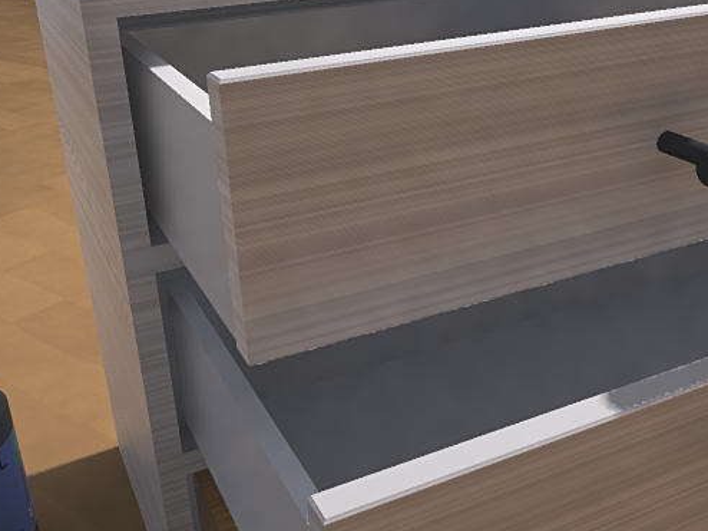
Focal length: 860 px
### Not the pixel distance, the real one: how far is the surface at (x=7, y=525) from the surface at (x=390, y=408)?
A) 22.9cm
B) 49.8cm
A

### At what distance from the camera does the surface at (x=324, y=375) appear?
A) 17.1cm
B) 70.5cm
C) 44.0cm
D) 27.4cm
C

### Quick check: how far is the surface at (x=407, y=254) from the surface at (x=93, y=137)?
A) 27.0cm
B) 15.4cm
C) 8.8cm
B

